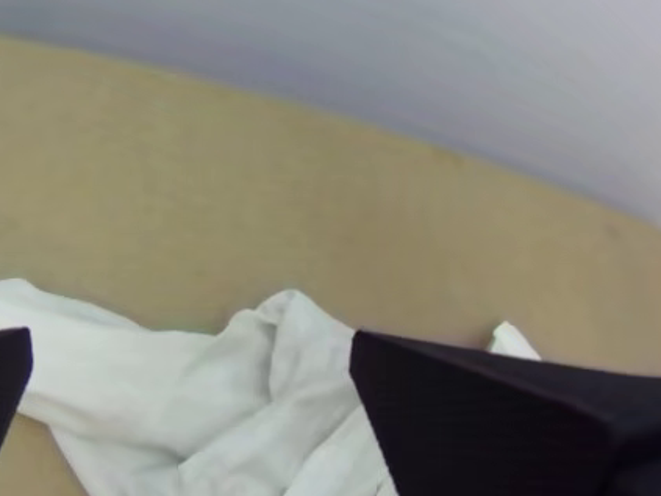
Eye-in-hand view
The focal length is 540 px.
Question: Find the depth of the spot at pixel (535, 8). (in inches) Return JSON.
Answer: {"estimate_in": 20.7}

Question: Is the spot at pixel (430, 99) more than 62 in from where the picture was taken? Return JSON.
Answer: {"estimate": false}

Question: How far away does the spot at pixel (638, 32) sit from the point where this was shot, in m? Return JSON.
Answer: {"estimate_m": 0.553}

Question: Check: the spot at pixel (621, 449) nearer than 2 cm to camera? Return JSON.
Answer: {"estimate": false}

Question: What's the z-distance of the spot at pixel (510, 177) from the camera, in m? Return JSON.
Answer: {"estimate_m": 0.639}

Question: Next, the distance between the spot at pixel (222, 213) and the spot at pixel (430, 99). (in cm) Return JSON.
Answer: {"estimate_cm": 33.2}

